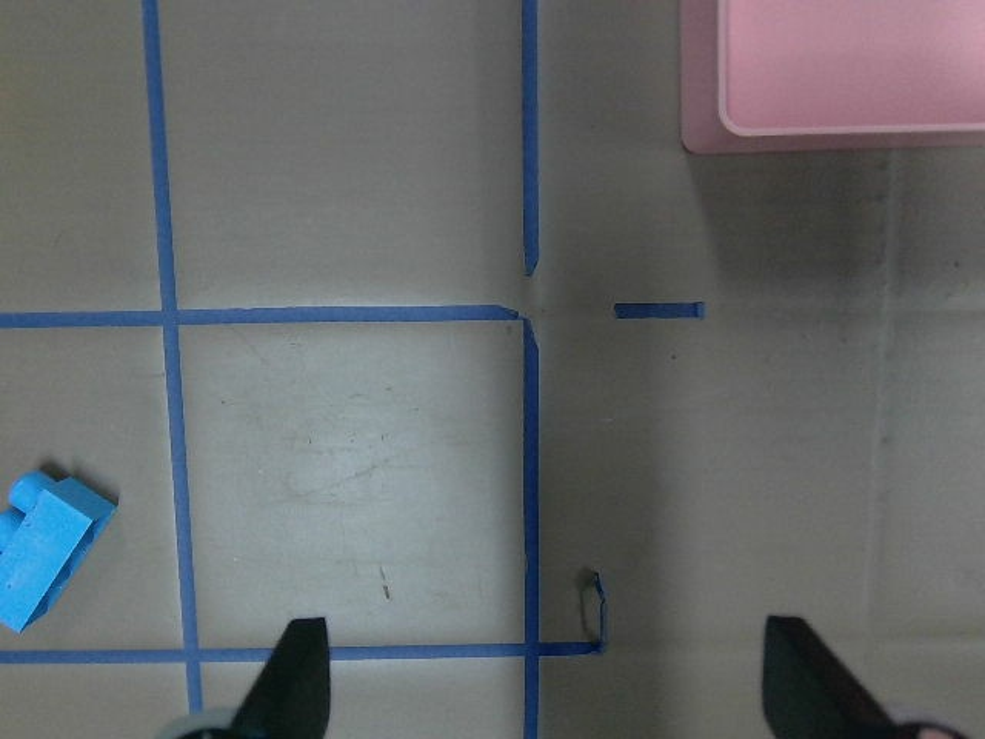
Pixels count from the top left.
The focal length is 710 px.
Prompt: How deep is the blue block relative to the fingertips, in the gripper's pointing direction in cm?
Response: Around 28.8 centimeters forward.

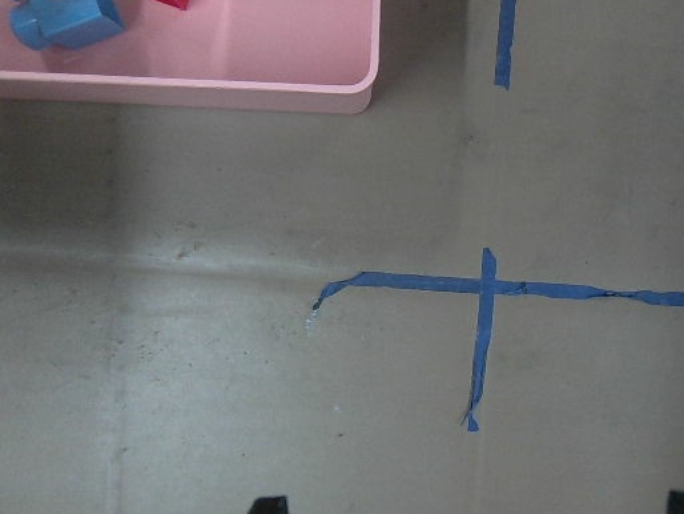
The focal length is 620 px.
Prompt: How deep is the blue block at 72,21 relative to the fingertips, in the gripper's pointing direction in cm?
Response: Around 22.5 centimeters forward.

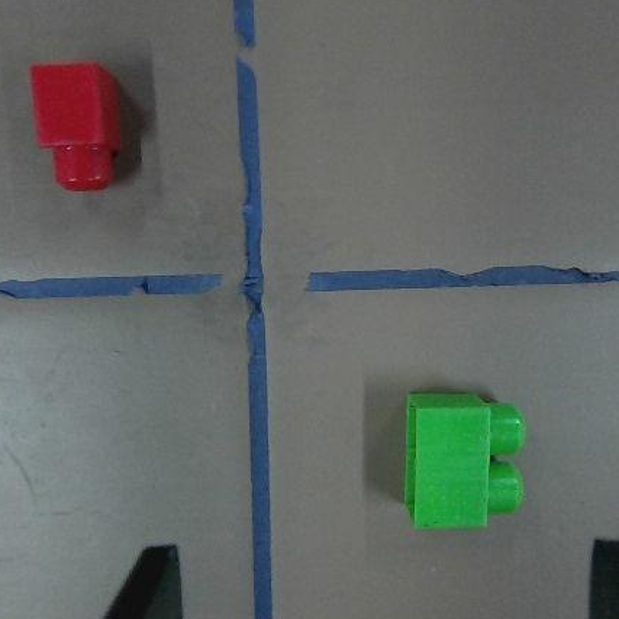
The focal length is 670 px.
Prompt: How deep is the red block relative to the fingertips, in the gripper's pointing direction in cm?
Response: Around 16.6 centimeters forward.

